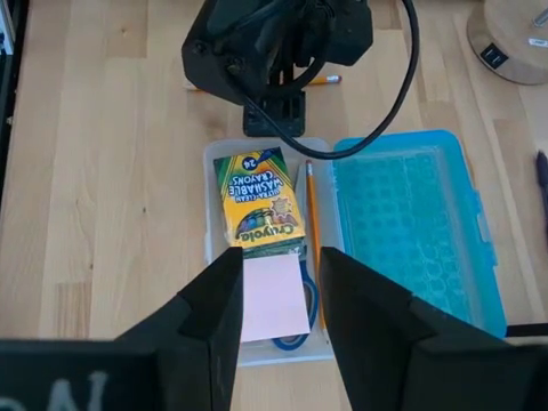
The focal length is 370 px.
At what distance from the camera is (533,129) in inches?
19.21

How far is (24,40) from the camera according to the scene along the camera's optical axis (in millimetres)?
408

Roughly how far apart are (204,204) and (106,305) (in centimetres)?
13.8

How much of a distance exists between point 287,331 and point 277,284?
4.3 cm

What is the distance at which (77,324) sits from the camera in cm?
33.3

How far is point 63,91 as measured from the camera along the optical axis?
39.8cm

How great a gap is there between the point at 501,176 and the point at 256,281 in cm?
32.0

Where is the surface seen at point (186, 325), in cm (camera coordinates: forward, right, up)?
(6.2, -1.5, -2.1)

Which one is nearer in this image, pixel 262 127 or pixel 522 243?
pixel 262 127

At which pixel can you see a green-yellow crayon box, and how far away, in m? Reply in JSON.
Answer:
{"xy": [263, 200], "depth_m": 0.362}

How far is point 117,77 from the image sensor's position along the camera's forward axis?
1.359 ft

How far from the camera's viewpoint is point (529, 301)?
42.0cm

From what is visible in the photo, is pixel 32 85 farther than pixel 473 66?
No

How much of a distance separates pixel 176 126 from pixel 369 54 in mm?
261

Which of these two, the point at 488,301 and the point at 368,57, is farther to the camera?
the point at 368,57

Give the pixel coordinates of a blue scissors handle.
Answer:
(313, 299)

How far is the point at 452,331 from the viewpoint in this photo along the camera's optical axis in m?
0.065

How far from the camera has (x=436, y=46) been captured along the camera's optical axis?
504 millimetres

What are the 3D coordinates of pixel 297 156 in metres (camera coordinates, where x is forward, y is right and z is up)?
(0.410, 0.024, 0.053)
